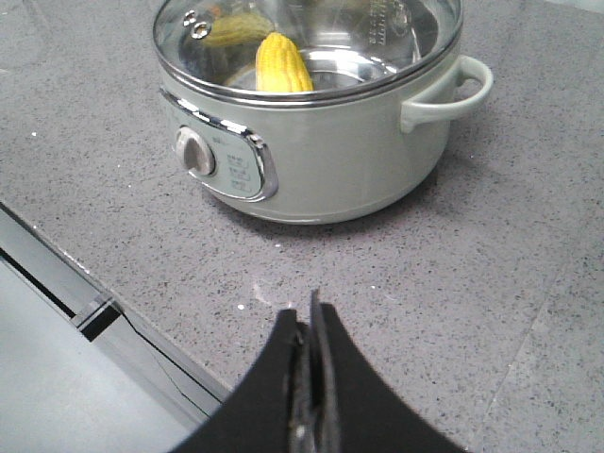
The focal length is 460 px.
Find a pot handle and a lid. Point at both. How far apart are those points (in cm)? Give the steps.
Pot handle: at (416, 112), depth ~ 30.4 cm
Lid: at (355, 46), depth ~ 46.2 cm
Gap in the image plane ~ 10.2 cm
Depth gap = 46.2 - 30.4 = 15.8 cm
Straight-line distance = sqrt(gap in the image plane**2 + depth gap**2) = sqrt(10.2**2 + 15.8**2) = 18.8 cm
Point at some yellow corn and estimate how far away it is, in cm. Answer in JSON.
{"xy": [243, 27], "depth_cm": 44.4}
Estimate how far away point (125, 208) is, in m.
0.435
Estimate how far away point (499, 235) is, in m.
0.378
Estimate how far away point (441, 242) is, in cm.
37.9
